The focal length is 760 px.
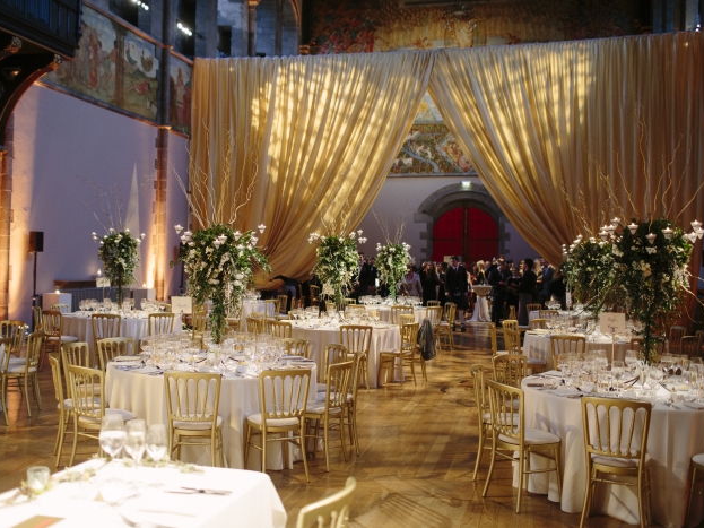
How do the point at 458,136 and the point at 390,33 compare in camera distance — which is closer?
the point at 458,136

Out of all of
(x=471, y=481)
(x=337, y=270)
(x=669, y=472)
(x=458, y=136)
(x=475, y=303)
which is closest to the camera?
(x=669, y=472)

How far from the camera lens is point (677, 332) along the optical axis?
10757 millimetres

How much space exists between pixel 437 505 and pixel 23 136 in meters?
9.10

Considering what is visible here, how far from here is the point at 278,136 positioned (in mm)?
15986

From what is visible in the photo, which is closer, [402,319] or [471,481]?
[471,481]

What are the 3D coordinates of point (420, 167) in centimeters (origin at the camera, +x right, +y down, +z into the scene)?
(197, -275, 2180)

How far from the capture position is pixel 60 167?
12252mm

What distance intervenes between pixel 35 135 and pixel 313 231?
5879 mm

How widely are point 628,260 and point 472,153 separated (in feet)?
30.0

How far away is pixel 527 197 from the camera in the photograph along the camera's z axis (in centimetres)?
1461

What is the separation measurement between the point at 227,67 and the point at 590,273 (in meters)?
9.92

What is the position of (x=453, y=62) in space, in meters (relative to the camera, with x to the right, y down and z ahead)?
(2.00, -3.96, 15.04)

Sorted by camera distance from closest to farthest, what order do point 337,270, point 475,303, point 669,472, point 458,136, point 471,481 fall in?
point 669,472 → point 471,481 → point 337,270 → point 458,136 → point 475,303

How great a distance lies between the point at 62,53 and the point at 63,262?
12.1ft

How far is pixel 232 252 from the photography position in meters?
6.42

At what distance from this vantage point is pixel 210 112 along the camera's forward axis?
16157 millimetres

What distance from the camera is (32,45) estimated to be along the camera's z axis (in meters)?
9.78

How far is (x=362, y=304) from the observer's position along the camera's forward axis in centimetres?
1248

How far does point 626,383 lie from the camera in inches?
214

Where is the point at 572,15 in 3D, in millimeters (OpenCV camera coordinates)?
(5523, -6234, 19202)

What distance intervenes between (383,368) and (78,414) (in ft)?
15.3
